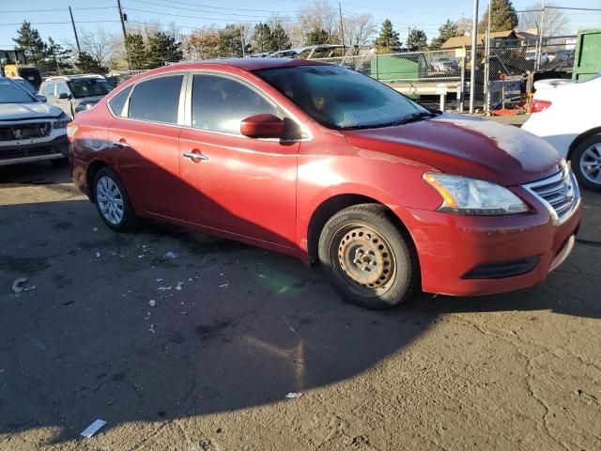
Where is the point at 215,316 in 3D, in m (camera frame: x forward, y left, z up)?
(3.57, 0.61, -0.65)

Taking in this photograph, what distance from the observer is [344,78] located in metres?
4.44

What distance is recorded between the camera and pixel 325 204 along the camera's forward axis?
3531mm

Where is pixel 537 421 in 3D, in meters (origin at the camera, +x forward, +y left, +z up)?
(2.37, -1.13, -0.93)

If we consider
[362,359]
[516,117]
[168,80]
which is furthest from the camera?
[516,117]

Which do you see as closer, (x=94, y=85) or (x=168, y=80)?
(x=168, y=80)

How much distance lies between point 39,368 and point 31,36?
70.9m

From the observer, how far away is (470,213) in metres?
2.96

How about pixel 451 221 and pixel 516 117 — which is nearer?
pixel 451 221

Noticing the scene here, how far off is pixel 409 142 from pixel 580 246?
224 centimetres

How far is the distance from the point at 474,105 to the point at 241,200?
491 inches

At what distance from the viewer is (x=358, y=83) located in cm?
446

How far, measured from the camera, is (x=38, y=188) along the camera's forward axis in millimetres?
8016

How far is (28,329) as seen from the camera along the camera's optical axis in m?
3.54

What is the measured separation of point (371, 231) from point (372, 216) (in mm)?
127

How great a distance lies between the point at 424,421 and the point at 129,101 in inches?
166

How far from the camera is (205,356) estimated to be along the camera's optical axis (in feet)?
10.1

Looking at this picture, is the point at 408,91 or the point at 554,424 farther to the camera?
the point at 408,91

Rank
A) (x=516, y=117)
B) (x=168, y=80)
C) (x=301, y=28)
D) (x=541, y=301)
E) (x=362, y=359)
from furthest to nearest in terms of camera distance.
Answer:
1. (x=301, y=28)
2. (x=516, y=117)
3. (x=168, y=80)
4. (x=541, y=301)
5. (x=362, y=359)

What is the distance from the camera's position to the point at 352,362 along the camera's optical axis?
2.93 m

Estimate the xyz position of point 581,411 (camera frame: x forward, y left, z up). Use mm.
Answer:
(2424, -1371, -904)

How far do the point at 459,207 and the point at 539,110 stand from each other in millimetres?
4142

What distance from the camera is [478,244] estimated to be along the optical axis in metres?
2.95
